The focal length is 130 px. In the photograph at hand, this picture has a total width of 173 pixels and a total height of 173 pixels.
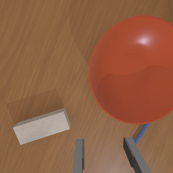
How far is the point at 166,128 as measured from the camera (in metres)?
0.285

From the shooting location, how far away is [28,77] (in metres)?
0.246

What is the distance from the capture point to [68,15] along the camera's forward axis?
0.236 m

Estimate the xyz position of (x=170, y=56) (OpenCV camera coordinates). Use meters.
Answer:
(0.156, -0.055, 0.236)

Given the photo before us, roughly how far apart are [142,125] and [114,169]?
0.120 m

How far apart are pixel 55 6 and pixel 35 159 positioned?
0.305 meters

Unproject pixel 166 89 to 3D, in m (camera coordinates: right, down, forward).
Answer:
(0.154, 0.006, 0.246)

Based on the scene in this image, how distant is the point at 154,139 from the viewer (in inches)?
11.29

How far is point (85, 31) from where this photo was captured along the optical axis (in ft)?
0.795

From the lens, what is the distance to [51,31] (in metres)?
0.237

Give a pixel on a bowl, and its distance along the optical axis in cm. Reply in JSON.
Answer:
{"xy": [140, 69], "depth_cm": 25.7}

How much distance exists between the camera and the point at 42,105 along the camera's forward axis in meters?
0.255

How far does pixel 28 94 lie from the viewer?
25.0 centimetres

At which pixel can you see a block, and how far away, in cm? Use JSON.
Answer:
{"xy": [42, 126], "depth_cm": 23.7}
